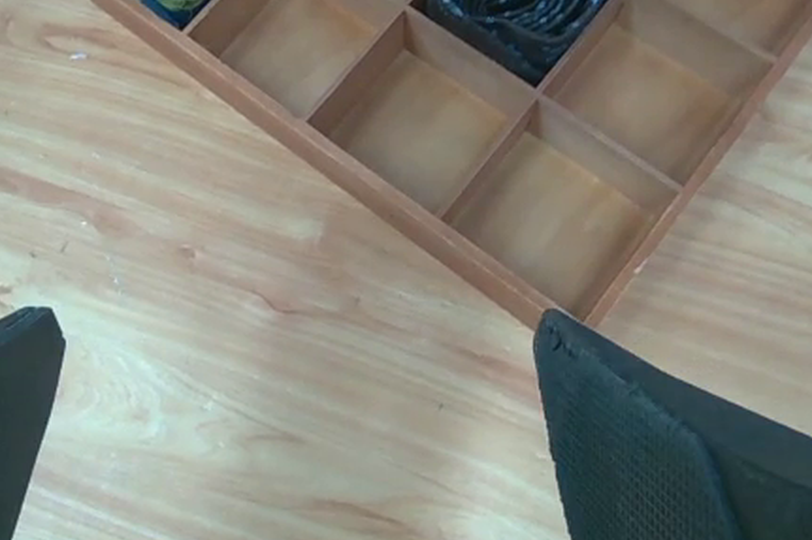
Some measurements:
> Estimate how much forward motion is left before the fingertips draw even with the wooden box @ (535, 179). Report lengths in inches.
8.6 in from the fingertips.
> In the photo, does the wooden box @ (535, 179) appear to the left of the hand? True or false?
false
